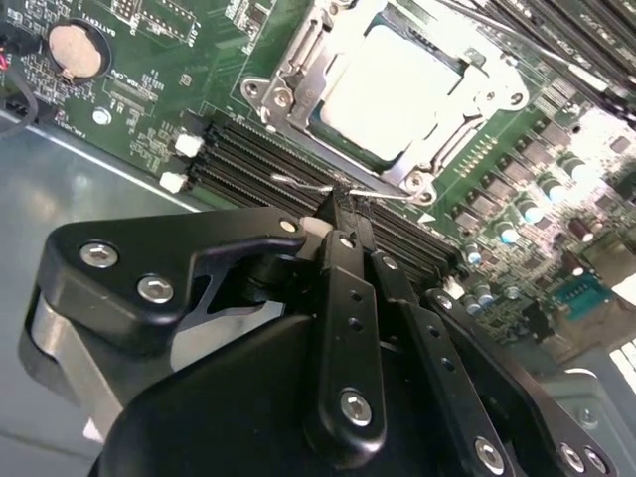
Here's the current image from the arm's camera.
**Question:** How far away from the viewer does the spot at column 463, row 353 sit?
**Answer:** 10.3 cm.

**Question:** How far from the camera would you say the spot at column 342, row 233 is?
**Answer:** 12.4 cm.

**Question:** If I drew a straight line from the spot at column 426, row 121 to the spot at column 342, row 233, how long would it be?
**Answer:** 7.0 cm.

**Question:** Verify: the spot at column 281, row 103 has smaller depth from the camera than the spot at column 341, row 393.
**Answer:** No.

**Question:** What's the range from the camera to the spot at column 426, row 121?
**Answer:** 16.2 cm.

